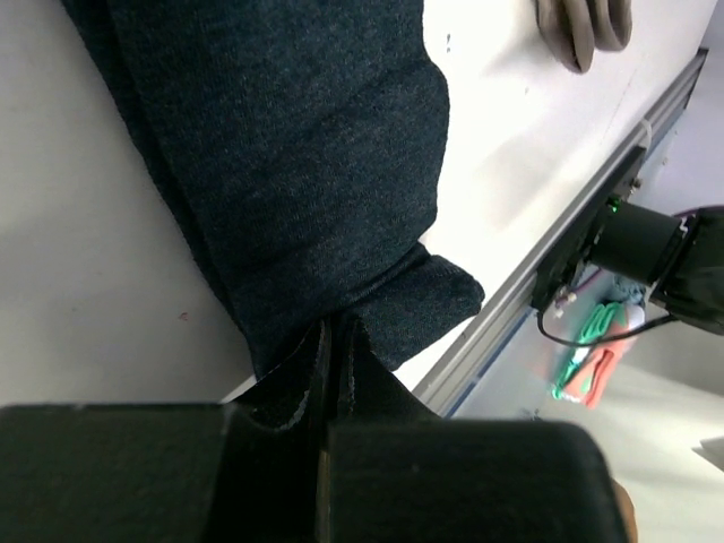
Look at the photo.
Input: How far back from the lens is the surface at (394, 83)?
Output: 4.4 inches
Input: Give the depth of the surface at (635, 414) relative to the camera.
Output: 31.7 inches
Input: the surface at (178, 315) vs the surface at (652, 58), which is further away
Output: The surface at (652, 58)
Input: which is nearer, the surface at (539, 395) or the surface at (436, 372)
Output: The surface at (436, 372)
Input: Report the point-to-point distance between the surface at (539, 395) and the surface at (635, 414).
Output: 9.7 inches
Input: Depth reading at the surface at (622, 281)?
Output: 30.6 inches
